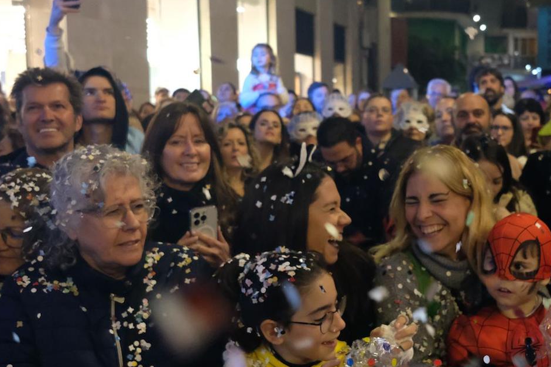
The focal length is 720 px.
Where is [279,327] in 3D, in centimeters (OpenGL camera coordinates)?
(1, -40, -204)

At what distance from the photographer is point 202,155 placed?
139 inches

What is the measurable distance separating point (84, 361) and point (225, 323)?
416 mm

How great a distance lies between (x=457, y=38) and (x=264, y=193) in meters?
44.5

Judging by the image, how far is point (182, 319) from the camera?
222 centimetres

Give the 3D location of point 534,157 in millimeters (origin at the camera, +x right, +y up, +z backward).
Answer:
(1589, 161, -4270)

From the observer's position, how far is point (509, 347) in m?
2.20

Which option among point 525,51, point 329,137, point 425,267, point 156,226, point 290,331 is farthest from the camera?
point 525,51

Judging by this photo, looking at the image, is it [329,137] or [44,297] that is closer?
[44,297]

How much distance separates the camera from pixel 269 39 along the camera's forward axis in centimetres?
2114

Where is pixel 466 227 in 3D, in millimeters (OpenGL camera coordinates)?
(684, -157, -2518)

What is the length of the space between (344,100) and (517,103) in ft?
6.54

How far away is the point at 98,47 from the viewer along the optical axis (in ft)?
39.7

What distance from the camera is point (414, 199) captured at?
2.55m

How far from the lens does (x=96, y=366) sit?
2.09 meters

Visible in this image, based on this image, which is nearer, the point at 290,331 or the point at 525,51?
the point at 290,331

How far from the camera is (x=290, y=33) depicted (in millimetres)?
22260

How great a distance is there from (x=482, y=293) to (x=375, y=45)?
3529 centimetres

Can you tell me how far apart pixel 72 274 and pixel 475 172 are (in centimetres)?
144

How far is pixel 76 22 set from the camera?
455 inches

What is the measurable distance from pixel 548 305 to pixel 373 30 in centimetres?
3534

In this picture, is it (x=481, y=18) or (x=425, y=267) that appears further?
(x=481, y=18)

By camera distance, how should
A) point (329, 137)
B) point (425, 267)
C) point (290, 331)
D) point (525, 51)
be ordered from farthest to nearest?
1. point (525, 51)
2. point (329, 137)
3. point (425, 267)
4. point (290, 331)
